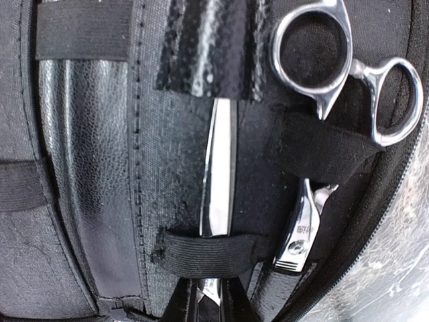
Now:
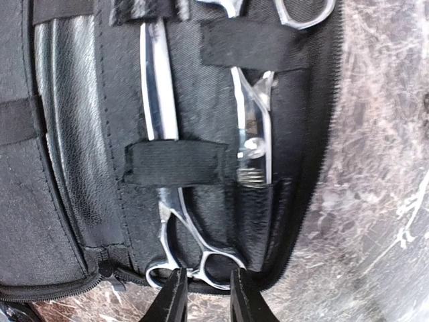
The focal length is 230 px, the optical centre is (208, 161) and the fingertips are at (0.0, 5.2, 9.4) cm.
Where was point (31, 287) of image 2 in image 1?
[35, 319]
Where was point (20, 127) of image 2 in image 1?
[26, 195]
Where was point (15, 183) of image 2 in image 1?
[22, 242]
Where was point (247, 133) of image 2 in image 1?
[295, 236]
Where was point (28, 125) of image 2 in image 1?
[36, 192]
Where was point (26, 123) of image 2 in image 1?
[34, 191]
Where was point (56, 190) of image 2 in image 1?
[71, 252]
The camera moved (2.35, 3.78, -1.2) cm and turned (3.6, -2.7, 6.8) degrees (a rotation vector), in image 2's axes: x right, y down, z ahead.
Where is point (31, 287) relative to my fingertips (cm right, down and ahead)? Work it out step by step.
Same point in image 1: (35, 319)
Lens distortion: too large to triangulate
Depth ≈ 10.3 cm
Right of the camera ≈ -11.6 cm
Down from the camera ≈ 8.2 cm
Offset = (right, down, depth) − fingertips = (-11.6, 8.2, 10.3) − (0.0, 5.2, 9.4) = (-11.6, 3.0, 0.9) cm
Between the fingers? no
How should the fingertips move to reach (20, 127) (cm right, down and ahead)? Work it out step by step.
Same point in image 1: (26, 195)
Lens distortion: too large to triangulate
Depth ≈ 7.8 cm
Right of the camera ≈ -8.3 cm
Down from the camera ≈ -1.5 cm
Offset = (right, down, depth) − fingertips = (-8.3, -1.5, 7.8) − (0.0, 5.2, 9.4) = (-8.3, -6.7, -1.6) cm
Between the fingers? no
